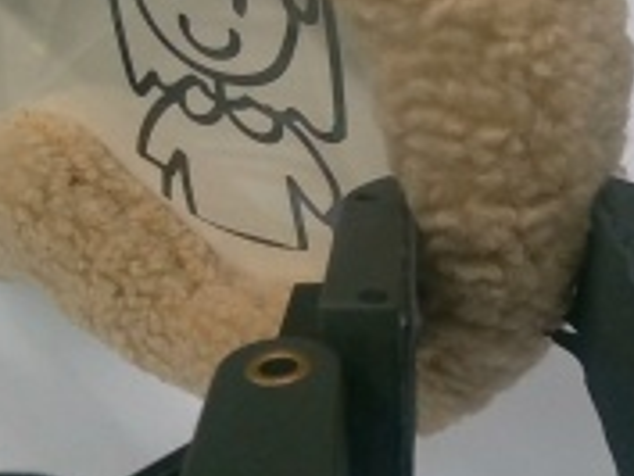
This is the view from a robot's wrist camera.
What's the distance from my viewpoint to the point at (62, 195)?

16.4 centimeters.

So how much further back is the point at (227, 180) than the point at (392, 248), then?

6.5 centimeters.

Depth comparison between the drawn girl seen at (213, 59) and the point at (463, 402): which is farther?

The drawn girl seen at (213, 59).

Let me know the depth of the point at (499, 94).

8.4 centimeters.

the point at (55, 148) further than 40 centimeters from cam

No.

how far away is the point at (1, 66) from the camera in this shot

17.1 centimeters.

